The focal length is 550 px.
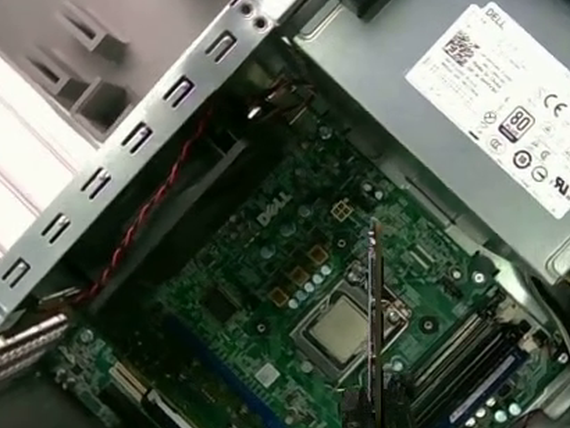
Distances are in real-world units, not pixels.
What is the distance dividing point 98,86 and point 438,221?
22.2cm

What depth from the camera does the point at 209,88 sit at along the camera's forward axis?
7.75 inches

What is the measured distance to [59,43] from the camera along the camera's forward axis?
0.376 metres

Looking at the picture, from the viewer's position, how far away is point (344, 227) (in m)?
0.346

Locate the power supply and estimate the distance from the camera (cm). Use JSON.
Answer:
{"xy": [508, 120], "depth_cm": 19.4}

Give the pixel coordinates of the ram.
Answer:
(374, 302)

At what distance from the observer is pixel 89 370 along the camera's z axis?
376 millimetres

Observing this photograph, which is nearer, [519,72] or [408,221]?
[519,72]

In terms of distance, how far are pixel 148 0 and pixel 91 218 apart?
0.713 ft

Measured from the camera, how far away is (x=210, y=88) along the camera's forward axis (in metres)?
0.197

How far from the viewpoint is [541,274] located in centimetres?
19.5

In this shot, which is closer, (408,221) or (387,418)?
(387,418)

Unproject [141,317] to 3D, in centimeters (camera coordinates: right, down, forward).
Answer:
(-8.5, 6.2, 34.0)

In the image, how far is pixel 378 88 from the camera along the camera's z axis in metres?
0.201

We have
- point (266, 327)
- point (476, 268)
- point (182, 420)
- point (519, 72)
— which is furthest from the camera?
point (266, 327)

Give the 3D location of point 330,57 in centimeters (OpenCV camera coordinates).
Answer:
(1.7, -5.8, 20.3)

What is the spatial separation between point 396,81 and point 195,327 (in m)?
0.227

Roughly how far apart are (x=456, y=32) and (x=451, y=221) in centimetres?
16.9

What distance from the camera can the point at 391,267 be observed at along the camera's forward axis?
1.127ft
